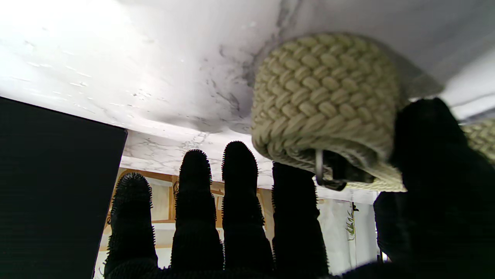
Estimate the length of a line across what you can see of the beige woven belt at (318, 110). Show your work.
True span ≈ 4.5 cm
Opposite edges: (252, 109), (396, 113)
Span in the image = √((396 - 252)² + (113 - 109)²) = 144 px
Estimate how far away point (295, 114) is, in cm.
6.2
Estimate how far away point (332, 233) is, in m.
1.17
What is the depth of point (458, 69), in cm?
7.2
